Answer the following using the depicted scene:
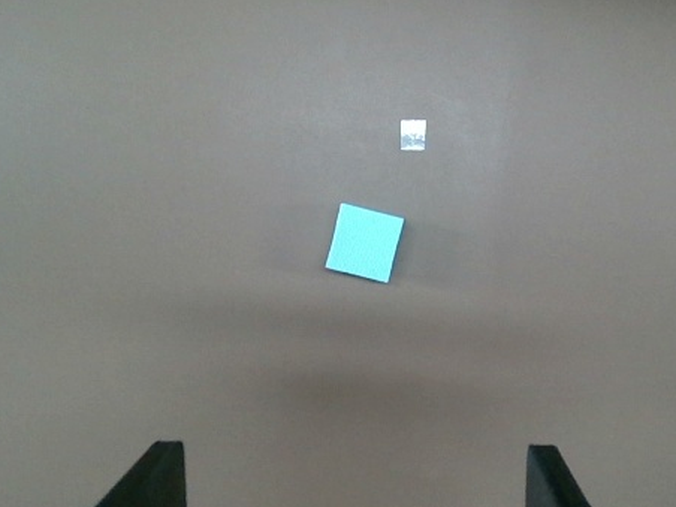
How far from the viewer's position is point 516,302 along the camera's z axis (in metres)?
0.573

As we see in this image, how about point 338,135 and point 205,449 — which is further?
point 205,449

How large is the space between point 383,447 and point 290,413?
0.102 meters

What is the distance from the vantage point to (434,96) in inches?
21.99

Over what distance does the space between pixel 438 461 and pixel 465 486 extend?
1.56 inches

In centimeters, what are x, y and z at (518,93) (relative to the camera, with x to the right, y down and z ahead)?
(17.7, -15.7, 55.1)

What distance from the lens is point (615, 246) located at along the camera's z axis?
558 mm

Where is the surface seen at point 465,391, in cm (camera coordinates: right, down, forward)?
(13.1, 14.1, 58.7)

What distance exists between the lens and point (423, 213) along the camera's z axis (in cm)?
57.2

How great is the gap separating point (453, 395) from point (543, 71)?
0.337 m

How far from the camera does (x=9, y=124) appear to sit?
59.7 cm

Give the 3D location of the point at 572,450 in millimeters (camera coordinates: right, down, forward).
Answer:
(243, 205, 583)

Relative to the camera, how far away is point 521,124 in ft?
1.817

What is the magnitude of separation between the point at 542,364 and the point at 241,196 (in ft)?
1.140

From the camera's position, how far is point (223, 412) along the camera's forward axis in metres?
0.611

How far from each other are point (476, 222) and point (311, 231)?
0.539 feet

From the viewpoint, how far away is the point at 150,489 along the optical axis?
13.5cm

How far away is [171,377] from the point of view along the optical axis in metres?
0.611

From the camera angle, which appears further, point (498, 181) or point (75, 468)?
point (75, 468)

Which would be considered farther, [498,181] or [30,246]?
[30,246]

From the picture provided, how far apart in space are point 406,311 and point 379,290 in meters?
0.035
